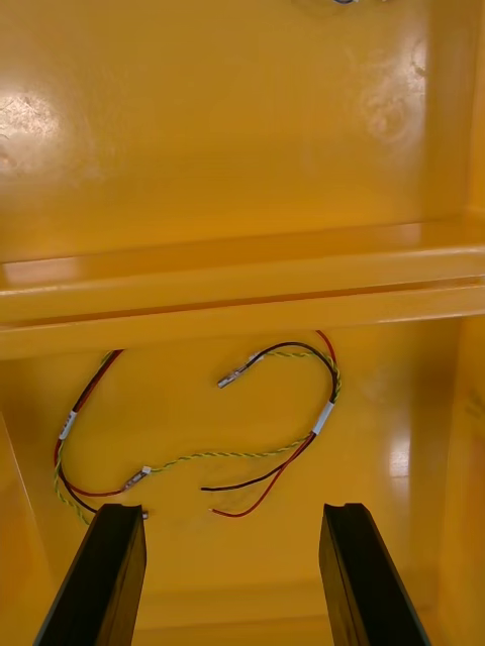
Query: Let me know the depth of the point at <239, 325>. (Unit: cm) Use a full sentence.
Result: The image puts the point at <239, 325> at a depth of 17.8 centimetres.
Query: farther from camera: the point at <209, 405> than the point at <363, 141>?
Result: yep
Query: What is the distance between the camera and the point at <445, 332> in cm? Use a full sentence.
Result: In this image, the depth of the point at <445, 332> is roughly 25.0 centimetres.
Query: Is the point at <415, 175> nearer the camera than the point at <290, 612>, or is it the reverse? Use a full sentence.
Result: Of the two, the point at <415, 175> and the point at <290, 612>, the one nearest the camera is the point at <415, 175>.
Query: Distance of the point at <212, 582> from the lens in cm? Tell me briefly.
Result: The depth of the point at <212, 582> is 30.8 centimetres.
